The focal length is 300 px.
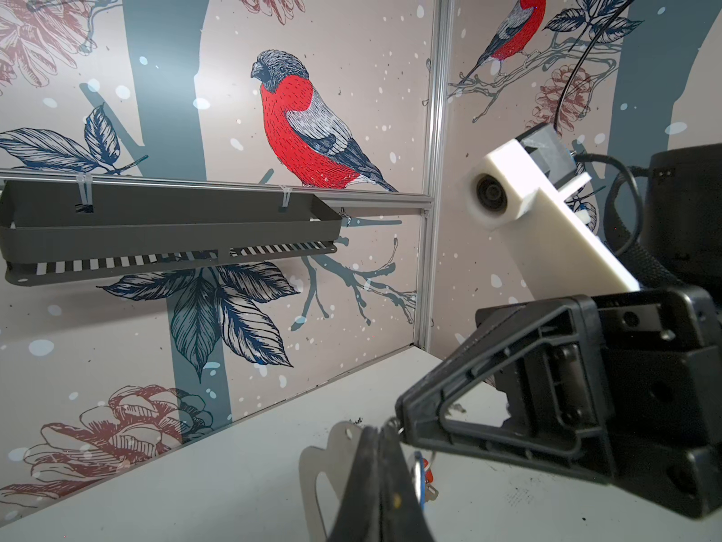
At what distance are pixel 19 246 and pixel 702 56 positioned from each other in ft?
2.98

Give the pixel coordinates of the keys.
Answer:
(422, 470)

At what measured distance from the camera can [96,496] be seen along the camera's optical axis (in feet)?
1.54

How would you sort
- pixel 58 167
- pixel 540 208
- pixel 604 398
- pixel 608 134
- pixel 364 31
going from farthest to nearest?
pixel 364 31
pixel 608 134
pixel 58 167
pixel 540 208
pixel 604 398

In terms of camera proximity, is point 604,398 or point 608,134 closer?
point 604,398

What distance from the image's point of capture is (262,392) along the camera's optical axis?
0.68 metres

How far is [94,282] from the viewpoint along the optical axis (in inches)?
18.95

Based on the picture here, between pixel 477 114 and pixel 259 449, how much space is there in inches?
32.74

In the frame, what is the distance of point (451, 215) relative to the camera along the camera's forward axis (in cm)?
84.4

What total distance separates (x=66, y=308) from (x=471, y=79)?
91.0cm

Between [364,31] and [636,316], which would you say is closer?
[636,316]

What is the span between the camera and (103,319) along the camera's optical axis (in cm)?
49.6

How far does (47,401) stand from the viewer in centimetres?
47.1

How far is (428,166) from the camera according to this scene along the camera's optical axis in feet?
2.81

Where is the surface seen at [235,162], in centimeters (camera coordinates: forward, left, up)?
(57.2, 22.9, 18.8)

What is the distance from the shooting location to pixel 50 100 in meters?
0.42

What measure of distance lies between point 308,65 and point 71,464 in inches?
29.96

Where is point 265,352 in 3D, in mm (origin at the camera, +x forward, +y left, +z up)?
(676, 205, -165)
